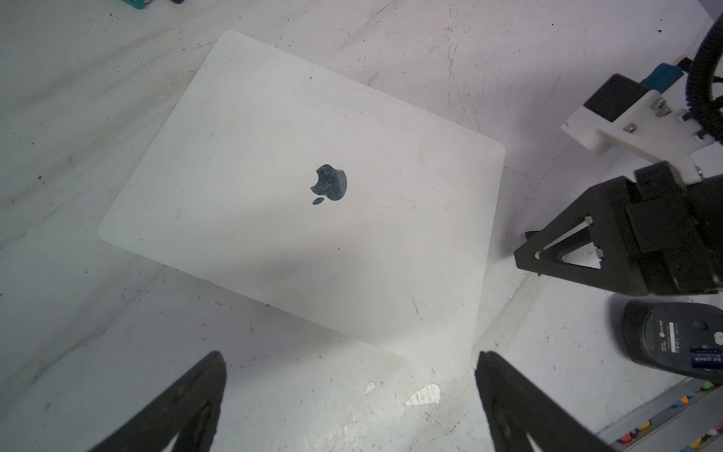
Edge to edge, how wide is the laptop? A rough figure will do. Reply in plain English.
The span of the laptop from edge to edge is 21 cm.
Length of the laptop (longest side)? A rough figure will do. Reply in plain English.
The estimate for the length of the laptop is 31 cm.
